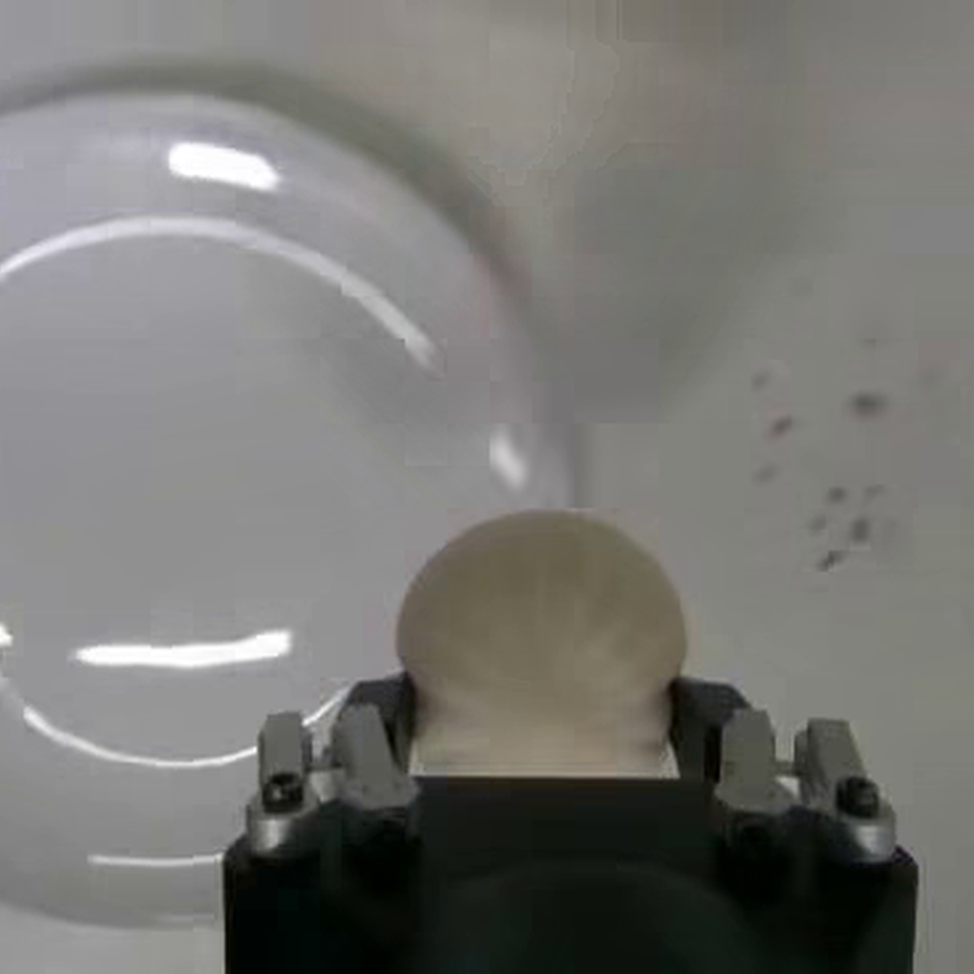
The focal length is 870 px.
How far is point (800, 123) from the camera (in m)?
0.379
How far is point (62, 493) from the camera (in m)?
0.348
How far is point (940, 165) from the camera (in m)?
0.387
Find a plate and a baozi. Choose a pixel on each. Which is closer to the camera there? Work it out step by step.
Plate: at (41, 504), depth ≈ 34.7 cm
Baozi: at (541, 615), depth ≈ 21.5 cm
Comparison: 21.5 < 34.7
Closer to the camera: baozi
